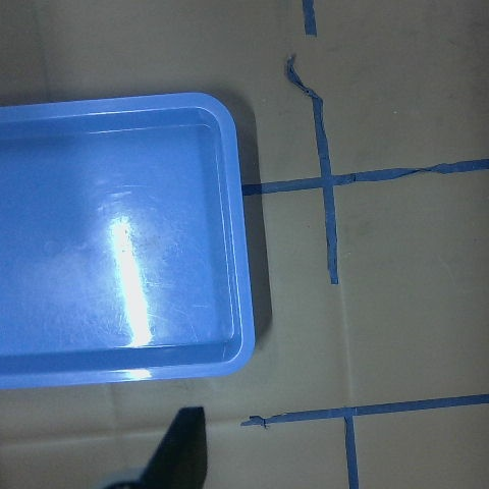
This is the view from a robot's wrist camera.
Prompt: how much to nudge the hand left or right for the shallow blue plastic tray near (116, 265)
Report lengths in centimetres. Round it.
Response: 21 cm left

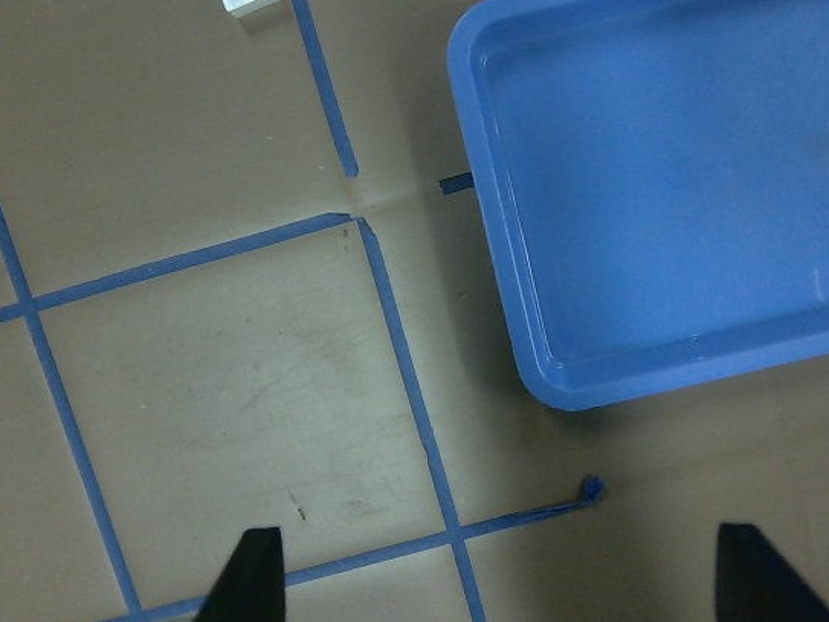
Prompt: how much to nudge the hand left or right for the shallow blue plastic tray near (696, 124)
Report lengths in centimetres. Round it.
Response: 15 cm right

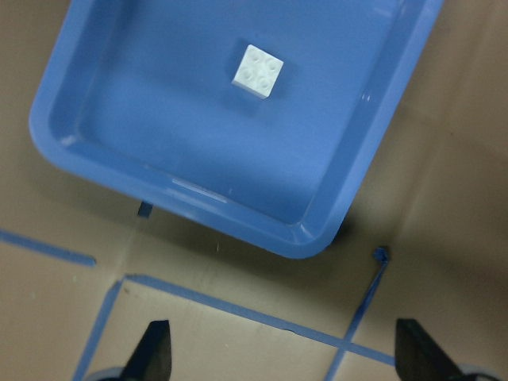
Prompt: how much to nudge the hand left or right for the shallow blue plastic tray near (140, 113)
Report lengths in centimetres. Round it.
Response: 11 cm left

